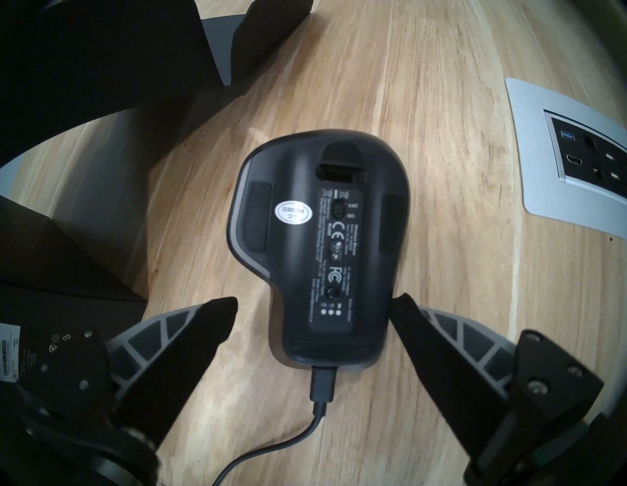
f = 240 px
**Question:** The surface at column 431, row 294 — depth?
A: 127 millimetres
B: 234 millimetres
C: 69 millimetres
D: 37 millimetres
**Answer:** A

**Question:** How far does the camera sit from the silver oval sticker at column 292, row 213?
A: 73 millimetres
B: 102 millimetres
**Answer:** B

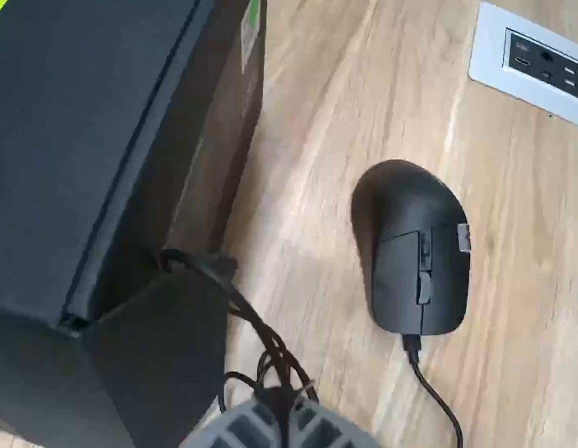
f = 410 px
**Question:** The mouse at column 409, row 250 — depth?
A: 240 millimetres
B: 136 millimetres
**Answer:** A

**Question:** How far does the camera sit from the surface at column 259, row 362?
A: 881 millimetres
B: 241 millimetres
C: 461 millimetres
**Answer:** B

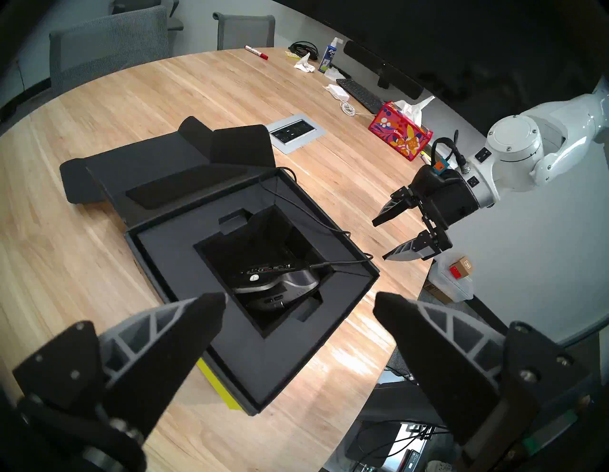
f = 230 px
**Question:** The surface at column 157, row 363 — depth?
A: 62 millimetres
B: 116 millimetres
C: 218 millimetres
**Answer:** A

**Question:** How far does the camera sit from the surface at column 496, row 267?
A: 946 millimetres
B: 1420 millimetres
C: 631 millimetres
**Answer:** B

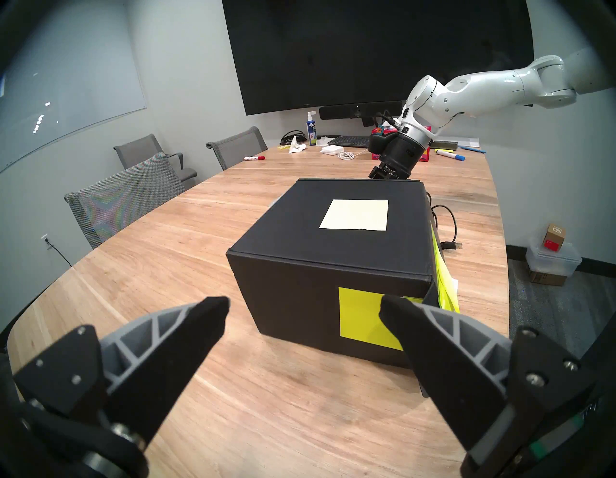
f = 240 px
**Question:** The surface at column 154, row 136 — depth?
A: 10447 millimetres
B: 2243 millimetres
C: 22549 millimetres
D: 4840 millimetres
**Answer:** B

**Question:** How far does the camera sit from the box at column 333, row 240?
A: 136 millimetres
B: 250 millimetres
**Answer:** B

